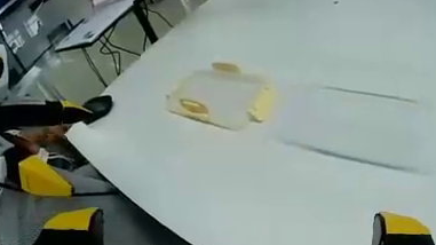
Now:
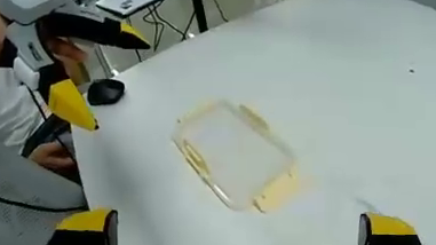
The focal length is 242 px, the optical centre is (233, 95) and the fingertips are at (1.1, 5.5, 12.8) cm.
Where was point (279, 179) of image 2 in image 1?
[262, 94]
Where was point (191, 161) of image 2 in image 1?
[189, 114]
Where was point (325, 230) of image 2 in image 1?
[311, 114]
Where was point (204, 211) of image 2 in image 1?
[213, 141]
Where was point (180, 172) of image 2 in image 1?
[183, 125]
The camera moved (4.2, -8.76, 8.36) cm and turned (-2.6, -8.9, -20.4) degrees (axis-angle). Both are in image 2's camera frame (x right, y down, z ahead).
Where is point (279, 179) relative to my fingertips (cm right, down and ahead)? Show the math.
In image 1: (262, 94)
Lens distortion: small
Without the rotation = (262, 94) rotated by (2.6, 8.9, 20.4) degrees = (301, 100)
Parallax in y = 100 - 179 = -79 px
Pixels from centre = 100 - 95 = 5 px
Depth = (focal length · move down - pixels from centre · move ahead) / parallax = (242 · (-8.76) - 5 · 8.36) / (-79) = (-2119.92 - 41.8) / (-79) = -2161.72 / (-79) = 27.4 cm
Right of the camera ≈ 5.6 cm
Down from the camera ≈ 10.0 cm
Offset = (right, down, depth) - fingertips = (5.6, 10.0, 27.4) - (1.1, 5.5, 12.8) = (4.5, 4.5, 14.6) cm
Is that point where the fingertips would close? no
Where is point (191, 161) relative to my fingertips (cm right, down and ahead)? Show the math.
In image 1: (189, 114)
Lens distortion: small
Without the rotation = (189, 114) rotated by (2.6, 8.9, 20.4) degrees = (224, 93)
Parallax in y = 93 - 161 = -68 px
Pixels from centre = 93 - 95 = -2 px
Depth = (focal length · move down - pixels from centre · move ahead) / parallax = (242 · (-8.76) - (-2) · 8.36) / (-68) = (-2119.92 - (-16.72)) / (-68) = -2103.2 / (-68) = 30.9 cm
Right of the camera ≈ -5.5 cm
Down from the camera ≈ 8.8 cm
Offset = (right, down, depth) - fingertips = (-5.5, 8.8, 30.9) - (1.1, 5.5, 12.8) = (-6.6, 3.3, 18.1) cm
Is that point where the fingertips would close? no
